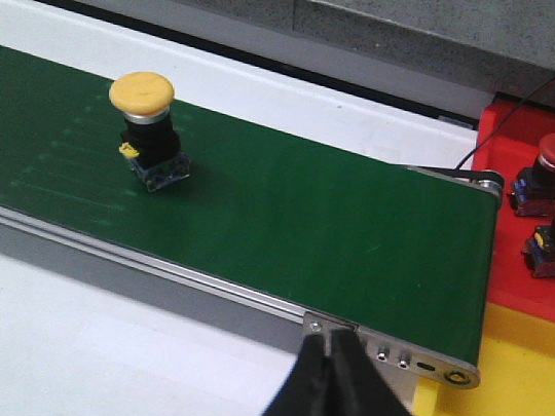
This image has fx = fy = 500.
How much more forward travel do the fingers need to be level with the red tray at 534,298?
A. 0.177m
B. 0.282m
C. 0.070m
D. 0.111m
-> B. 0.282m
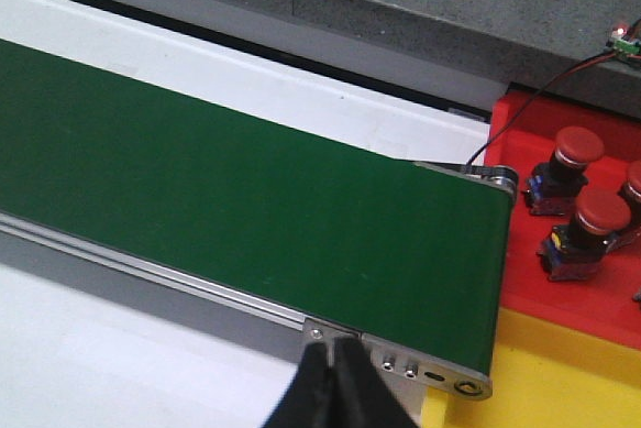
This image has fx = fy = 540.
How much more forward travel do the fingers need to be level with the green conveyor belt at 233,184?
A. 0.400m
B. 0.172m
C. 0.262m
-> C. 0.262m
